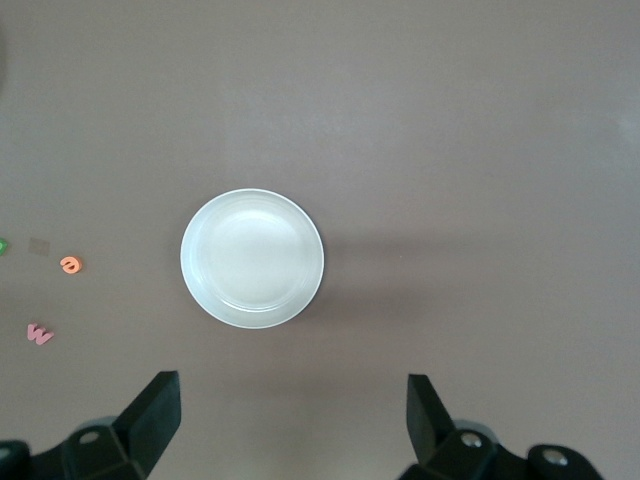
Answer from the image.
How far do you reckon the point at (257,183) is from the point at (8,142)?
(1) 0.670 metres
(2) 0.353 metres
2

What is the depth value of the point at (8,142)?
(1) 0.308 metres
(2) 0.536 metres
2

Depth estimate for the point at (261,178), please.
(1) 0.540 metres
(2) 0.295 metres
1

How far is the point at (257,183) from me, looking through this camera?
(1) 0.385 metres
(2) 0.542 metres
2

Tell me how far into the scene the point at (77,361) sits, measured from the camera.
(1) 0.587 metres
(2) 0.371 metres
1

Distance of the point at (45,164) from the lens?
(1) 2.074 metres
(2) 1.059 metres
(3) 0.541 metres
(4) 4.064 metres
3

